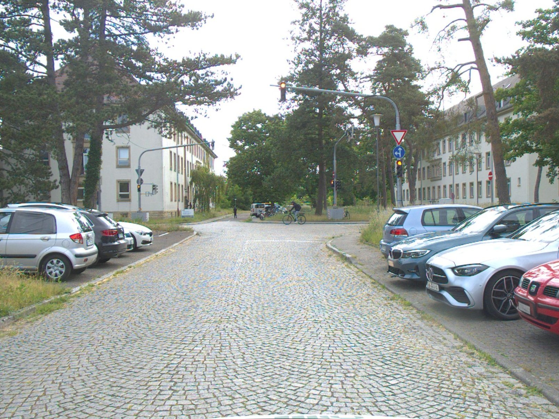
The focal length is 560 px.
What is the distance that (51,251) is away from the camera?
1192 centimetres

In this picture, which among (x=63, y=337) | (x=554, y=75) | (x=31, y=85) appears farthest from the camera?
(x=31, y=85)

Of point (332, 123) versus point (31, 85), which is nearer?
point (31, 85)

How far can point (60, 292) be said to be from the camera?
1051cm

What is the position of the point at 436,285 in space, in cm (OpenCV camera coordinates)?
(233, 107, 832)

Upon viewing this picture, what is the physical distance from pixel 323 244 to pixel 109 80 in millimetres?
15762

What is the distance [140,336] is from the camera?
6.76 m

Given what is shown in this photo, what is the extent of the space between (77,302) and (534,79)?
1205cm

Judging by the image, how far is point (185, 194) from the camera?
7758 cm

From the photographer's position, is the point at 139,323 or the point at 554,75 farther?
the point at 554,75

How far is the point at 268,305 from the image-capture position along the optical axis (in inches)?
345

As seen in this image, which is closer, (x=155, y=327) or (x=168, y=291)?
(x=155, y=327)

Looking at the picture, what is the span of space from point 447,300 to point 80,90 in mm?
26006

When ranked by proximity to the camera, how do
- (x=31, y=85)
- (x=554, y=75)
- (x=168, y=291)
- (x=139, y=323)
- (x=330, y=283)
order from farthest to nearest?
(x=31, y=85) > (x=554, y=75) > (x=330, y=283) > (x=168, y=291) > (x=139, y=323)

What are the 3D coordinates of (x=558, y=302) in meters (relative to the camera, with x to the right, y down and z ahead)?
(2.87, 0.91, 5.77)

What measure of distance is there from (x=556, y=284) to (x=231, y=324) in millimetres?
3896

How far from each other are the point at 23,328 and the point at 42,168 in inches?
1991

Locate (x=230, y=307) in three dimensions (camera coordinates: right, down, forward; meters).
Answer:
(-0.74, 1.41, 8.54)

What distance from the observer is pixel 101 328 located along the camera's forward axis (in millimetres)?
7349

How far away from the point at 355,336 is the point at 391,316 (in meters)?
1.41

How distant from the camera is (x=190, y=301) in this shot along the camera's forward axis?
30.2 ft

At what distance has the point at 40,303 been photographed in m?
9.39

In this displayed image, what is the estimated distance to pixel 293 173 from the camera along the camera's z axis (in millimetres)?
53851
